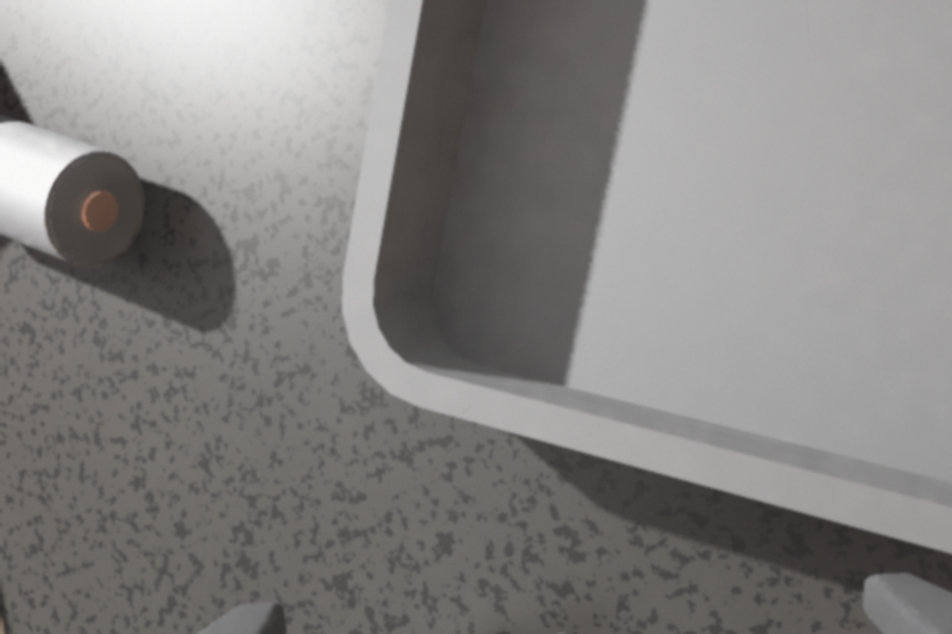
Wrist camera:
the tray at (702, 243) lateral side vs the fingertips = Right
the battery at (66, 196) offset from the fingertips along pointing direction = 122 millimeters
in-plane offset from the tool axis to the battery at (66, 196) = Left: 123 millimeters; up: 52 millimeters
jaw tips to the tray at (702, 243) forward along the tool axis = 82 millimeters
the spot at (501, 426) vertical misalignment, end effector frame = Up: 7 millimeters
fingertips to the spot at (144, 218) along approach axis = 147 millimeters
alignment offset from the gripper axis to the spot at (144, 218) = Left: 113 millimeters; up: 45 millimeters
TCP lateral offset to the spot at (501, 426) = Left: 9 millimeters
